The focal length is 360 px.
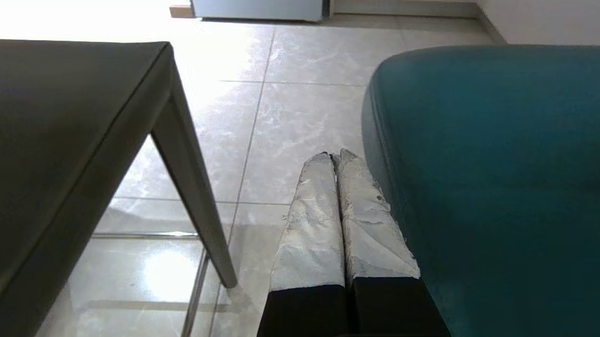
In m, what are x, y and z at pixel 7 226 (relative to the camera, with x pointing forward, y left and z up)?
(0.214, 0.178, -0.036)

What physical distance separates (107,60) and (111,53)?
1.4cm

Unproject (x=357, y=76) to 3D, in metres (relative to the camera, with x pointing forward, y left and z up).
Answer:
(1.407, -0.226, 0.362)

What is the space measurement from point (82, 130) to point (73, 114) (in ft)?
0.075

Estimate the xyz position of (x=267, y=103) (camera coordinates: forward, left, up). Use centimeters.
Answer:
(127.6, 11.5, 23.0)

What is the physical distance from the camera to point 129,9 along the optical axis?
6.007 ft

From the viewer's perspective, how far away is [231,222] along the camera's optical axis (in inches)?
35.71

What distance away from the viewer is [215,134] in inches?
45.39

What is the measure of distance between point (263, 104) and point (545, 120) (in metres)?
1.077

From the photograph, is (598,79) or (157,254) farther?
(157,254)

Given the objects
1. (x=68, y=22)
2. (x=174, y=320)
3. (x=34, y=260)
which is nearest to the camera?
(x=34, y=260)

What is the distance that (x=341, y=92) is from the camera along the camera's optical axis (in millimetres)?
1323

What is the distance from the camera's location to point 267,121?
120.0cm

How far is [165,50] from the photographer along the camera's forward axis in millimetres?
372

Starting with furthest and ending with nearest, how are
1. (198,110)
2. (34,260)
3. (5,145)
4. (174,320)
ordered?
(198,110) → (174,320) → (5,145) → (34,260)

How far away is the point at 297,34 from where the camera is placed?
1.640m

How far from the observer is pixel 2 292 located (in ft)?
0.608

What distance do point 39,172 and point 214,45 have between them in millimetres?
1444

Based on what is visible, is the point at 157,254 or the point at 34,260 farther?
the point at 157,254

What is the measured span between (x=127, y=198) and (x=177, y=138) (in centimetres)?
60.5

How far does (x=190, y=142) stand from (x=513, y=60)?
1.186ft

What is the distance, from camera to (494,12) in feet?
4.946

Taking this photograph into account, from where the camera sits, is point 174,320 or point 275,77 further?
point 275,77
